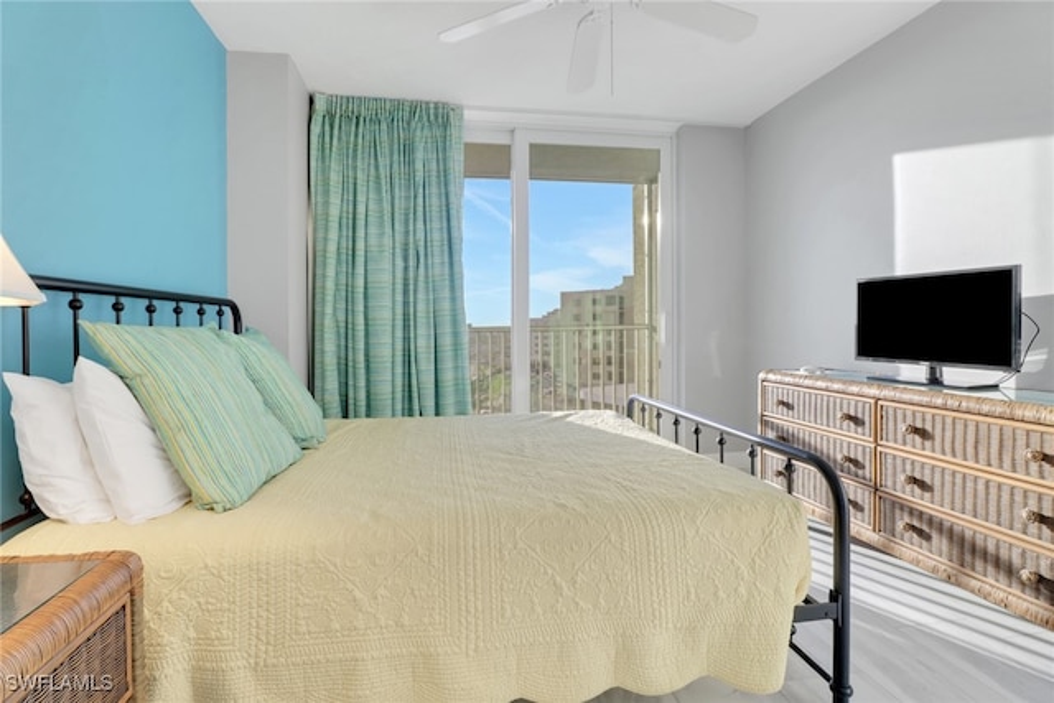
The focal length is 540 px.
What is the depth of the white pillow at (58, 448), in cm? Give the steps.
Opposite edges: (24, 374), (76, 524)
Real span ≈ 35.5 cm
Span in the image = √((76 − 24)² + (524 − 374)²) = 159 px
Depth = focal length × real span / span in the image = 540 × 35.5 / 159 = 120.6 cm
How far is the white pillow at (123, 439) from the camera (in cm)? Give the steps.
Opposite edges: (78, 358), (166, 514)
Real span ≈ 41.2 cm
Span in the image = √((166 − 78)² + (514 − 358)²) = 179 px
Depth = focal length × real span / span in the image = 540 × 41.2 / 179 = 124.3 cm
